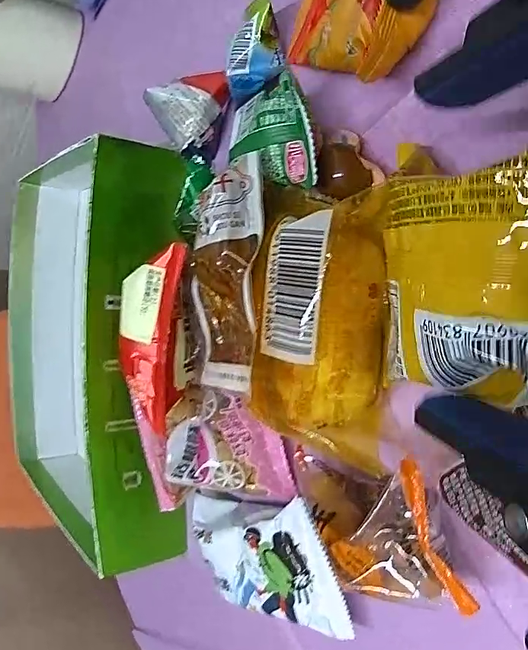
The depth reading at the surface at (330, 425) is 172 millimetres.
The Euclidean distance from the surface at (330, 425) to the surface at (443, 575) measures 72 millimetres.
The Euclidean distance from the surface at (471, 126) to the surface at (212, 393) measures 165 millimetres.
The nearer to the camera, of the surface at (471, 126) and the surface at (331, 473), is the surface at (471, 126).
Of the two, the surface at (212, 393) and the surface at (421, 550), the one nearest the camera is the surface at (421, 550).
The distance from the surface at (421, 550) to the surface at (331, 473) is 48 millimetres.
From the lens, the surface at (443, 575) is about 141 millimetres away.
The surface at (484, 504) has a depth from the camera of 124 millimetres.
